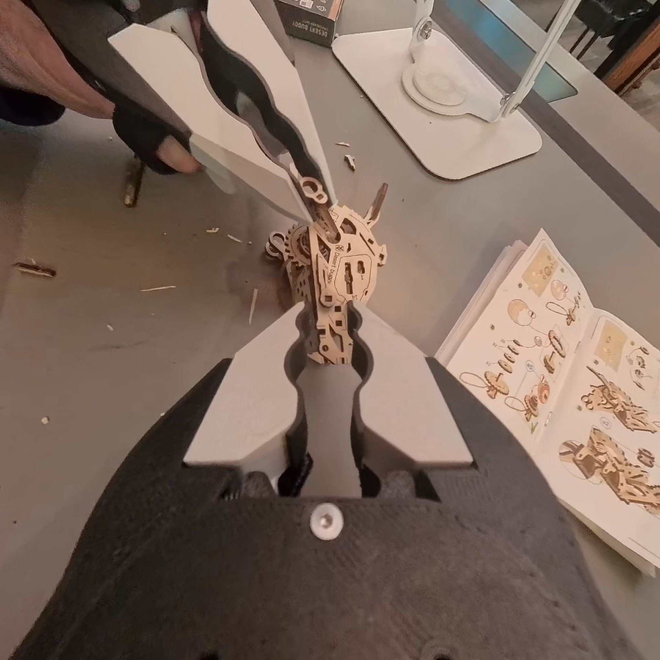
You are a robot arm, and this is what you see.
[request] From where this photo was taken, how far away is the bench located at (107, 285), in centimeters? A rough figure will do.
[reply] It's roughly 18cm from the lens.
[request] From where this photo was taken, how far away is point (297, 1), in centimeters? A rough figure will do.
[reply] It's roughly 29cm from the lens.
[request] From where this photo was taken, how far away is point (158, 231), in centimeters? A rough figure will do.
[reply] It's roughly 20cm from the lens.
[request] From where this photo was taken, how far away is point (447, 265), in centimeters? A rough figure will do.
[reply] It's roughly 23cm from the lens.
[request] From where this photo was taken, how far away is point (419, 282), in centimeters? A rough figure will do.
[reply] It's roughly 22cm from the lens.
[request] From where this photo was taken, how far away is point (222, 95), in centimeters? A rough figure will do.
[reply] It's roughly 15cm from the lens.
